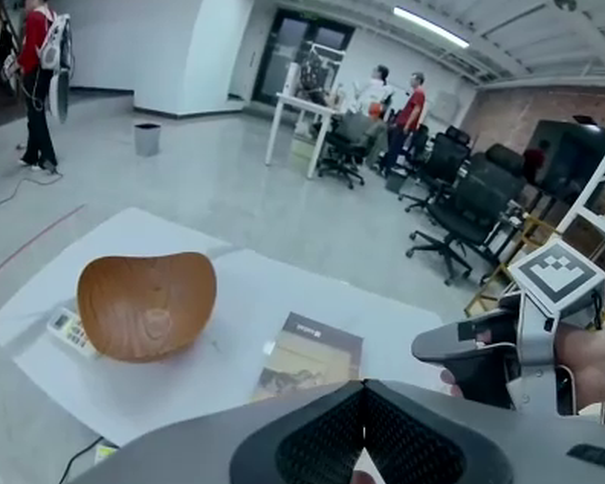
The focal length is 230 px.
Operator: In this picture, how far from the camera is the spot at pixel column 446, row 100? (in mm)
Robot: 4142 mm
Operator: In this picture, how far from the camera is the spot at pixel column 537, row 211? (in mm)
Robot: 1482 mm
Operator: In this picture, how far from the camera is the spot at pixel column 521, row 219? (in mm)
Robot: 1582 mm
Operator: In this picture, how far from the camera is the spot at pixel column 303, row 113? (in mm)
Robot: 3269 mm
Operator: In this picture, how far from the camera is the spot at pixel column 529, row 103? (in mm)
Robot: 2132 mm
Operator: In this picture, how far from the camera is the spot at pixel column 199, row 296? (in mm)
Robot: 415 mm
